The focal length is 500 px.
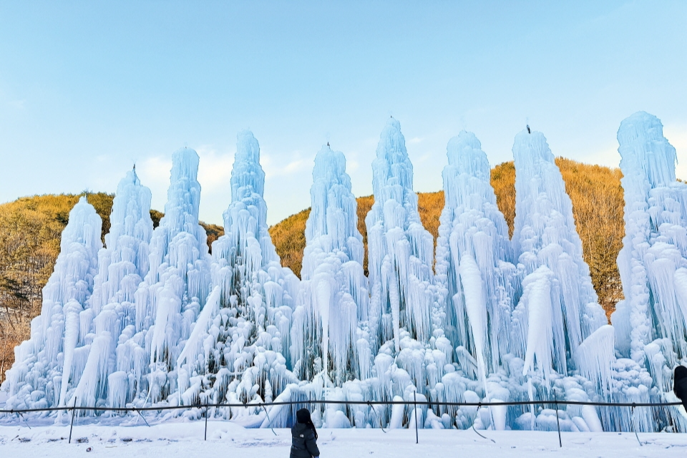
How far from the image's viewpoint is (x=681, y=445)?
7.70m

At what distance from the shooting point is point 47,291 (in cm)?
1422

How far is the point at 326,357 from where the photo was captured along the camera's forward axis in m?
12.0

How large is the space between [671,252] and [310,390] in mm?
8602

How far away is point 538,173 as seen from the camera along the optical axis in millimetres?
12617

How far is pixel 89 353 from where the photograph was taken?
1312 cm

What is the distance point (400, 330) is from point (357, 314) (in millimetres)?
1150

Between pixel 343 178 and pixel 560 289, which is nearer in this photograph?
pixel 560 289

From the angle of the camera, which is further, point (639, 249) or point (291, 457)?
point (639, 249)

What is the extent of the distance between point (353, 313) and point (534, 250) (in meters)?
4.63

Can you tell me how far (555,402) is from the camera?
7691 millimetres

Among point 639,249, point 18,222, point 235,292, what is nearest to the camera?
point 639,249

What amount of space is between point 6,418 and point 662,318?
53.0 feet

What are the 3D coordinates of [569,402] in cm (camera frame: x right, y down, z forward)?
(348, 267, 772)

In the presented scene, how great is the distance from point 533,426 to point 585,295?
3.25 meters

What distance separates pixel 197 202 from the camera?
49.1 ft

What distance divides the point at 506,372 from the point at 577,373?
1.50 metres

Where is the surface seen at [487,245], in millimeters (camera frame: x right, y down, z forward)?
(3476, 405, 12086)

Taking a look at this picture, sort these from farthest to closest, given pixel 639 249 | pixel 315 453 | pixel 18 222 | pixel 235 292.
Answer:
pixel 18 222 → pixel 235 292 → pixel 639 249 → pixel 315 453

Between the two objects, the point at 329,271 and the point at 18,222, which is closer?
the point at 329,271

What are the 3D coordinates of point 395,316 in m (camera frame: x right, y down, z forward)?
(1.26, 2.13, 12.18)

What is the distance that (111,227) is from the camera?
1483cm

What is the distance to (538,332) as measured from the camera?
11016 millimetres
